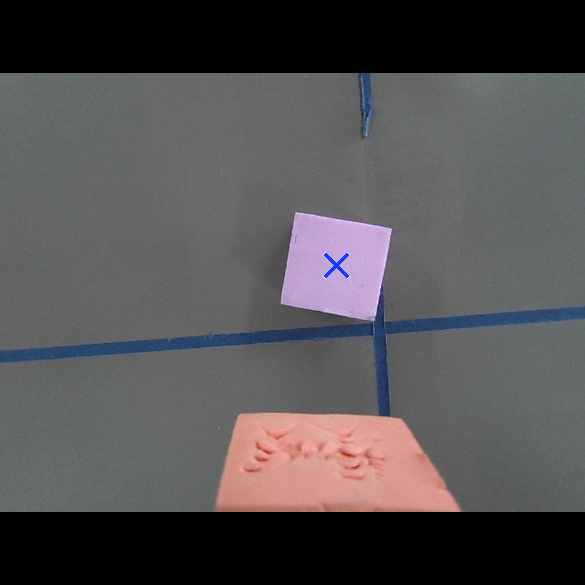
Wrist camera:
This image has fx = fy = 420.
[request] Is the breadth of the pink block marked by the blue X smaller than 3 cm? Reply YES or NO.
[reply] NO
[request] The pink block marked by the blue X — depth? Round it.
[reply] It's about 27 cm away.
